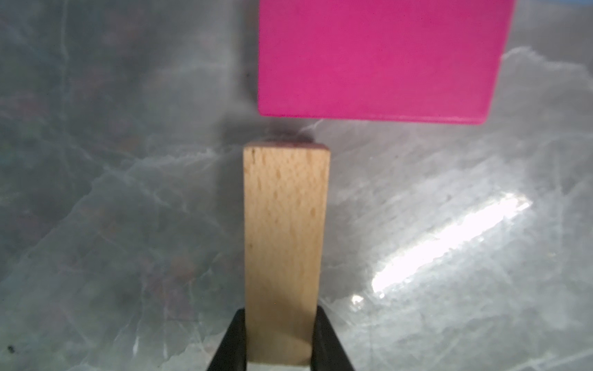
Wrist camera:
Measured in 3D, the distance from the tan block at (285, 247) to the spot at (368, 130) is 0.044 m.
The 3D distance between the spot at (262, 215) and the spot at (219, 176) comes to 0.026 m.
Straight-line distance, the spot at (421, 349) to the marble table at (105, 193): 0.138 m.
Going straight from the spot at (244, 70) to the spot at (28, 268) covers 0.131 m.
